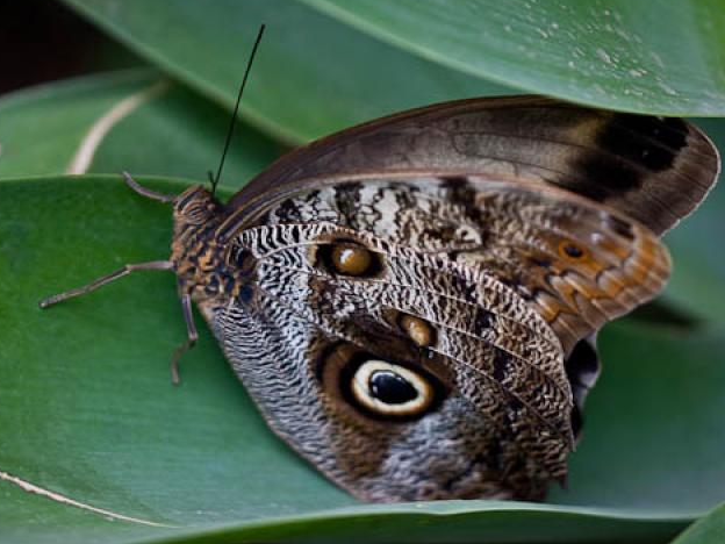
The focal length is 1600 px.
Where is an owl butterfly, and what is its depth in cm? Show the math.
Location: (439, 283)
Edge pixels: (49, 301), (713, 180)
Size in pixels = √((713 - 49)² + (301 - 180)²) = 675 px
Real size ≈ 9.3 cm
Distance = focal length × real size / size in pixels = 1600 × 9.3 / 675 = 22.0 cm
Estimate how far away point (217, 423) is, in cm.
21.8
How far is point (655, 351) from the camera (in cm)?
24.8
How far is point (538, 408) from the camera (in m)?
0.22
